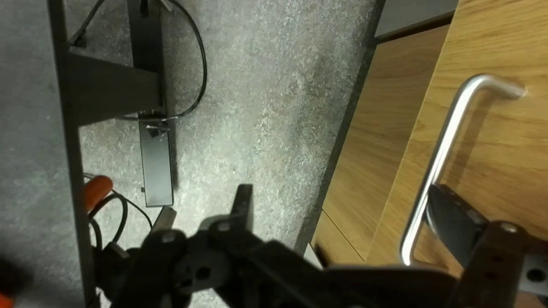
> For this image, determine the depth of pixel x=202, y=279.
I'd say 0.114m.
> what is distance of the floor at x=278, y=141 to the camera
Its depth is about 0.924m.
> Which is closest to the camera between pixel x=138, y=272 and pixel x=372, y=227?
pixel x=138, y=272
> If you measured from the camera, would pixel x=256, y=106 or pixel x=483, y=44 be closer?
The closer one is pixel x=483, y=44.
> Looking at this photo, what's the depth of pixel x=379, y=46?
It's roughly 0.822m from the lens.
